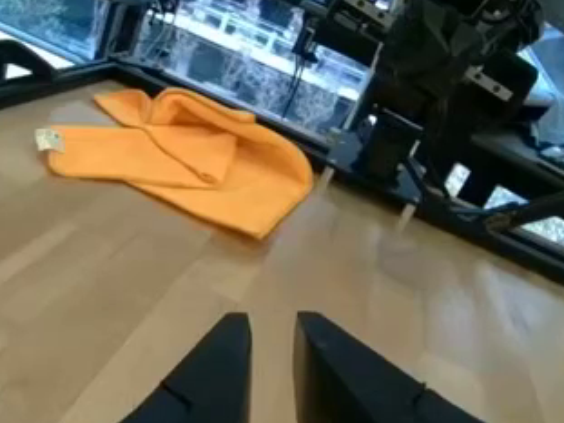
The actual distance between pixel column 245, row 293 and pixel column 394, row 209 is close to 35.4cm.
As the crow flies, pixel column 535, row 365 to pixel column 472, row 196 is 58.3cm.
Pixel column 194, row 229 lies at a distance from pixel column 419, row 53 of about 25.3cm.
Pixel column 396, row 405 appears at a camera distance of 6.9cm.
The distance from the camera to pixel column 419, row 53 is 54.1cm.
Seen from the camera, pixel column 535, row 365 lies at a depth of 51.4cm.
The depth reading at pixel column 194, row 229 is 47.9cm.
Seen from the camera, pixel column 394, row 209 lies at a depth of 73.3cm.
